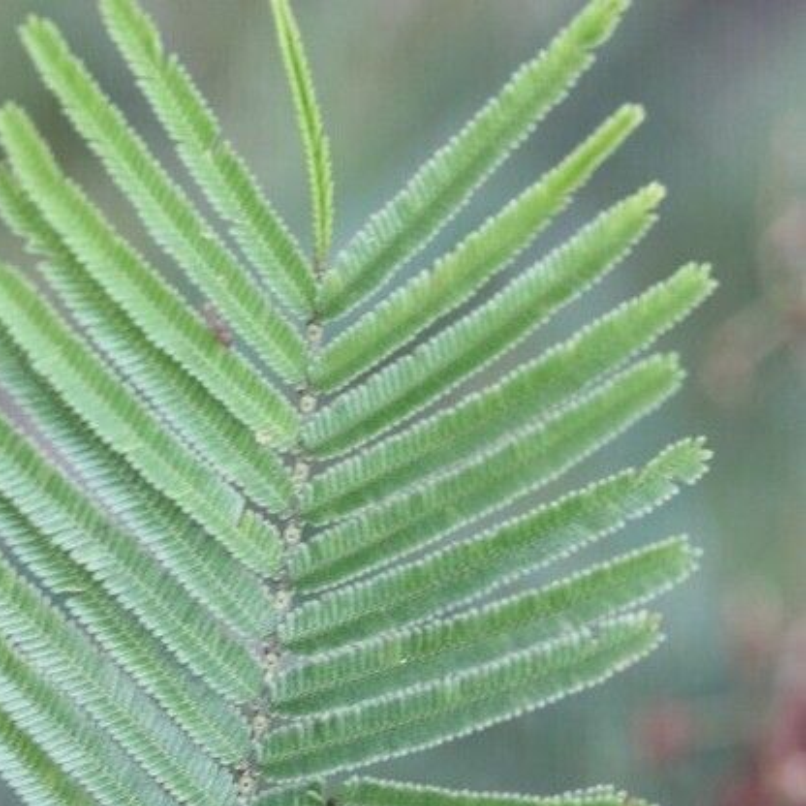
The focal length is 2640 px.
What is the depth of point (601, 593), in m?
0.201
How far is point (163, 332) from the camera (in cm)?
20.8
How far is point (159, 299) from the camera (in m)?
0.208
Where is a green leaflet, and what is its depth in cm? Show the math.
Location: (493, 553)
Edge pixels: (291, 642), (706, 460)
Size in the image = sqrt((706 - 291)^2 + (642 - 460)^2) = 453 px
Real size ≈ 3.5 cm
Depth = focal length * real size / size in the image = 2640 * 3.5 / 453 = 20.4 cm
